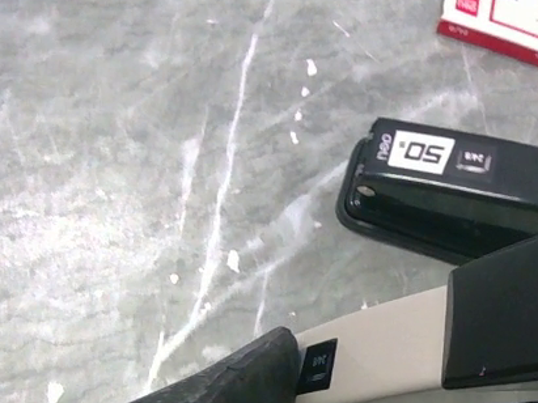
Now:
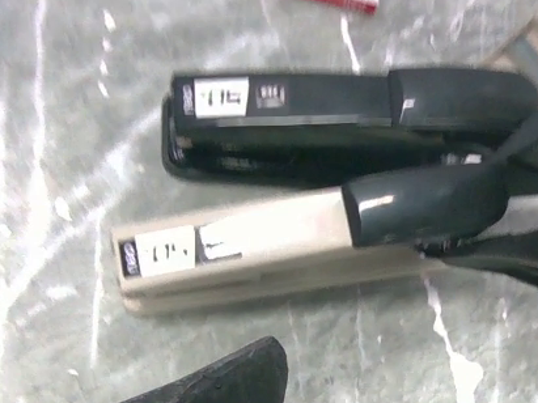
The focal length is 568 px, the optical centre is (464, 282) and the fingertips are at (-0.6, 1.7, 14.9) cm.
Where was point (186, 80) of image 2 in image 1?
[388, 123]
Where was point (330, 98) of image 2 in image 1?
out of view
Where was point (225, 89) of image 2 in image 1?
[426, 144]
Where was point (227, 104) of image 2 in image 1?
[424, 160]
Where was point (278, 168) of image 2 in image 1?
[458, 241]
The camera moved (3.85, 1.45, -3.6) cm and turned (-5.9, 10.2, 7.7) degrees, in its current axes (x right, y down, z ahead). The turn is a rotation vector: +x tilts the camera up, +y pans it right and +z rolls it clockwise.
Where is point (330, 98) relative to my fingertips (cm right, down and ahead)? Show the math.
In image 1: out of view, so can't triangulate
Depth by eye ≈ 21.7 cm
Right of the camera = (x - centre x) × depth / focal length = (330 - 464) × 21.7 / 568 = -5.1 cm
Down from the camera = (y - centre y) × depth / focal length = (98 - 282) × 21.7 / 568 = -7.0 cm
Offset = (right, down, depth) - fingertips = (-5.1, -7.0, 21.7) - (-0.6, 1.7, 14.9) = (-4.5, -8.7, 6.8) cm
Is that point where the fingertips would close? no
